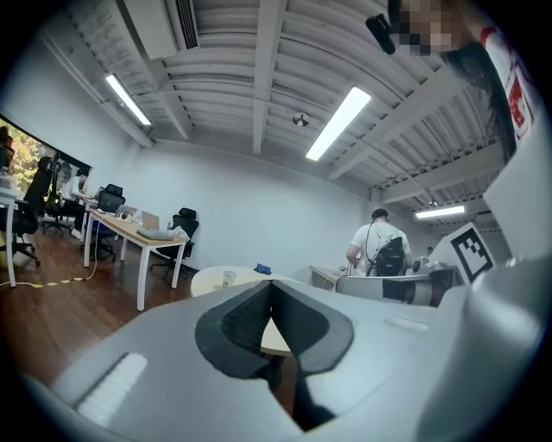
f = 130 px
Query: Estimate the distance between the camera and the surface at (210, 241).
(A) 4.39 metres
(B) 2.11 metres
(C) 1.01 metres
(D) 9.17 metres
Result: B
Query: which is deeper the surface at (258, 127) or the surface at (236, 176)
(A) the surface at (258, 127)
(B) the surface at (236, 176)
Result: B
Query: the surface at (352, 217) vs the surface at (268, 133), which is further away
(A) the surface at (352, 217)
(B) the surface at (268, 133)
Result: A
Query: how far is the surface at (258, 127) from the surface at (268, 133) in real life
(A) 0.48 metres
(B) 0.23 metres
(C) 1.01 metres
Result: A
Query: Measure the straight-line distance from the surface at (210, 241) to the surface at (335, 255).
(A) 4.35 metres
(B) 2.35 metres
Result: B
Query: Distance of the surface at (256, 195) relative to the surface at (352, 217)?
(A) 2.04 metres
(B) 4.05 metres
Result: A
